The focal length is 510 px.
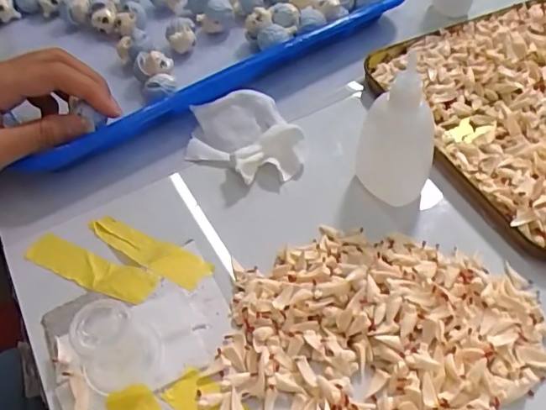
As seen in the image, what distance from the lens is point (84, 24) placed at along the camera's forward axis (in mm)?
432

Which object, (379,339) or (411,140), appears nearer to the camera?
(379,339)

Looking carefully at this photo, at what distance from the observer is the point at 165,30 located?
0.405 m

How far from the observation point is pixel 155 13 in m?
0.448

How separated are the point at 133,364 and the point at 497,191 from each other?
22.0 cm

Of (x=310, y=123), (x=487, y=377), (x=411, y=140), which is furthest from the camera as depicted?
(x=310, y=123)

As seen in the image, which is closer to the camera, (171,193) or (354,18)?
(171,193)

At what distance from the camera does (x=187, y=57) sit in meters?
0.412

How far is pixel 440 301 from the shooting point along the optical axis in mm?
255

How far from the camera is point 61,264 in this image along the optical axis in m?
0.296

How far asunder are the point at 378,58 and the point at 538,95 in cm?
11.4

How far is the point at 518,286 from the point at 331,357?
108 mm

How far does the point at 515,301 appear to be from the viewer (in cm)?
25.7

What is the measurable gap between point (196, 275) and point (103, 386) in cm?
7.3

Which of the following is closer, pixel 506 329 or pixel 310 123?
pixel 506 329

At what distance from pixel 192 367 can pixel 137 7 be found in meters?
0.308

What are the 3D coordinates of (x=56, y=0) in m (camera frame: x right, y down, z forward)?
(-0.186, -0.175, 0.439)

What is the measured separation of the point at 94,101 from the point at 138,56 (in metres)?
0.073

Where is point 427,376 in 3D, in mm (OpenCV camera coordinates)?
(71, 79, 234)

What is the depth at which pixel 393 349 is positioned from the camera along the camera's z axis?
0.245m

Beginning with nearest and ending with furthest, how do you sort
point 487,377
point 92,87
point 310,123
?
point 487,377
point 92,87
point 310,123

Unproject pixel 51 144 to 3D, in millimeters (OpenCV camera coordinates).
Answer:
(-137, -37, 318)

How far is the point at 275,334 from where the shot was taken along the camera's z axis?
0.258 m
